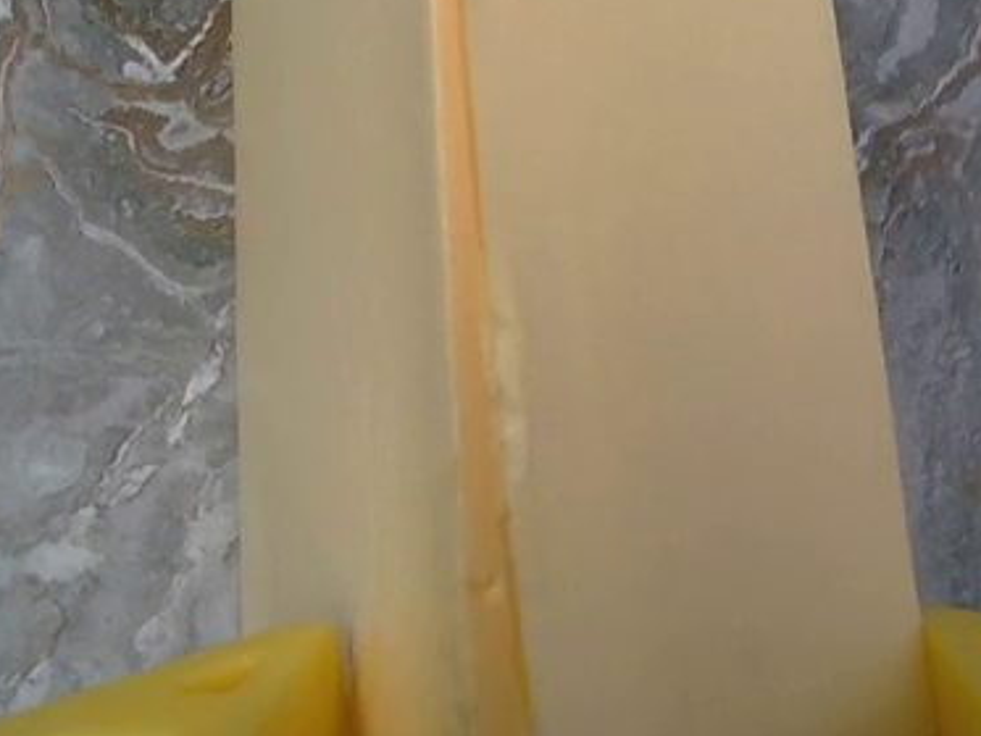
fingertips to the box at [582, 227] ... 1.6 in
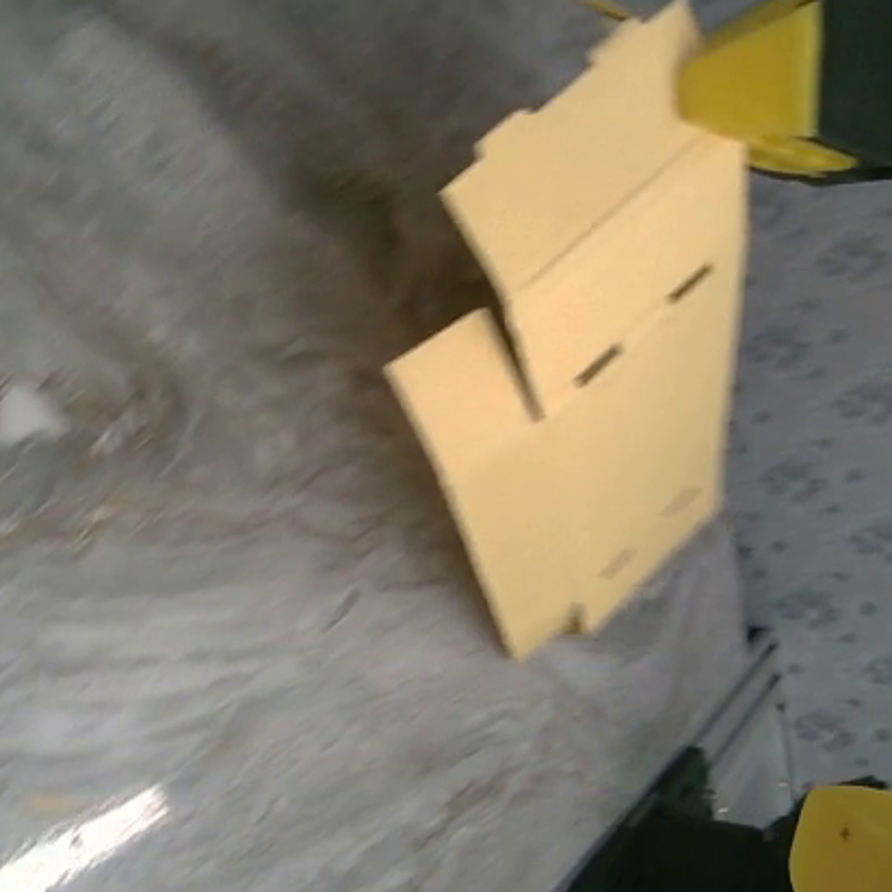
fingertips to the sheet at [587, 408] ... 9.2 in
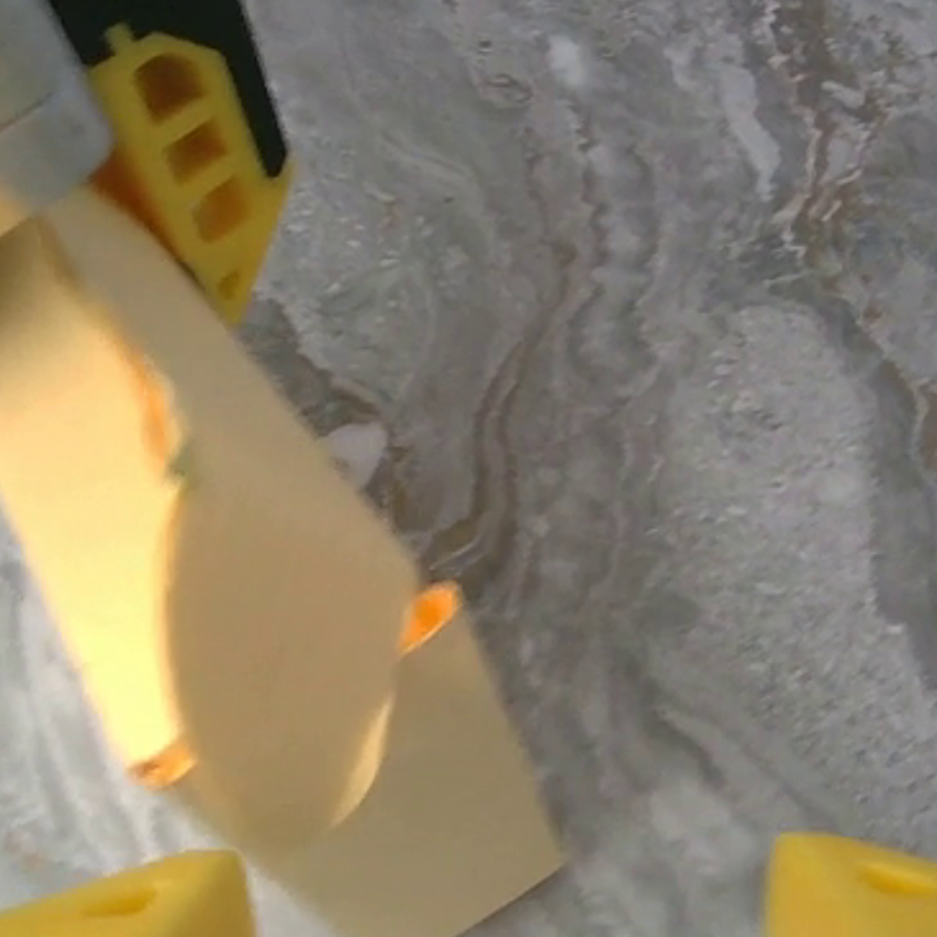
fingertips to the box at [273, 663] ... 1.9 in
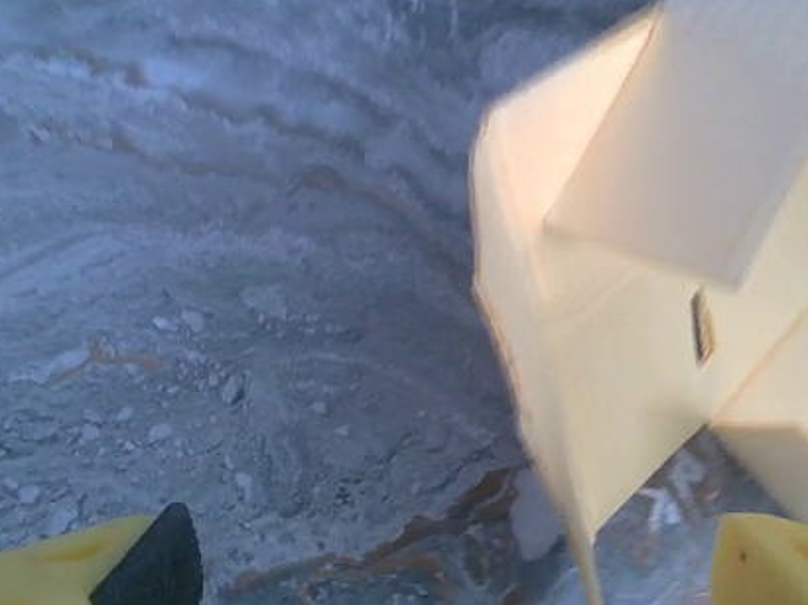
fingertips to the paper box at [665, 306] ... 3.4 in
